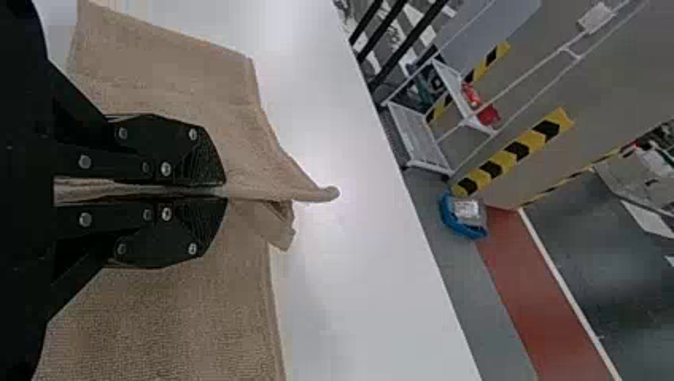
Q: Find the depth of the surface at column 409, row 94. Reply in plain English.
A: Close to 2.88 metres.
Q: Order the surface at column 646, row 145 and the surface at column 622, row 37 by distance to the camera: which is closest? Reply in plain English.
A: The surface at column 622, row 37, I think.
Q: So is the surface at column 460, row 330 further from the camera than 0.3 metres, would you say?
A: Yep
Q: Need depth of the surface at column 633, row 73 from the camera. Reply in plain English.
A: Maybe 1.67 metres.
Q: Guess how far the surface at column 390, row 96 is from the lens. Reply in plain English.
A: 2.42 metres or so.
Q: Checking: how far is the surface at column 531, row 151 from my camera right now? Reply in plain English.
A: The surface at column 531, row 151 sits about 2.02 metres away.
Q: I want to know how far the surface at column 460, row 330 is from the surface at column 622, row 37. Reply in plain English.
A: Around 2.01 metres, point to point.
